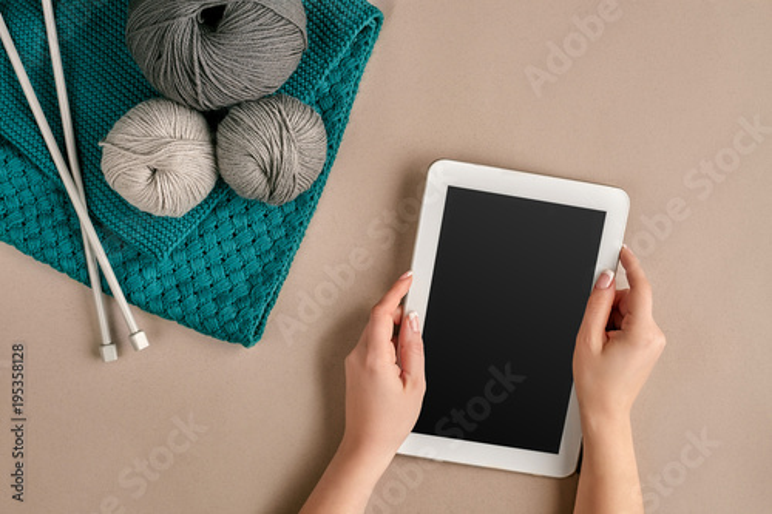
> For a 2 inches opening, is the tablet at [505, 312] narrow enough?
No.
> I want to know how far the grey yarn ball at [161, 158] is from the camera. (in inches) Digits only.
23.0
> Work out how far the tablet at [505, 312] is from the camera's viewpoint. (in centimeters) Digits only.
68.0
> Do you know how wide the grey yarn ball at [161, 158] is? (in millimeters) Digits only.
83
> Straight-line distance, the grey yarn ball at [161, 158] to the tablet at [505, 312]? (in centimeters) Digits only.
30.3
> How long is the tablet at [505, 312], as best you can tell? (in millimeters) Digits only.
247
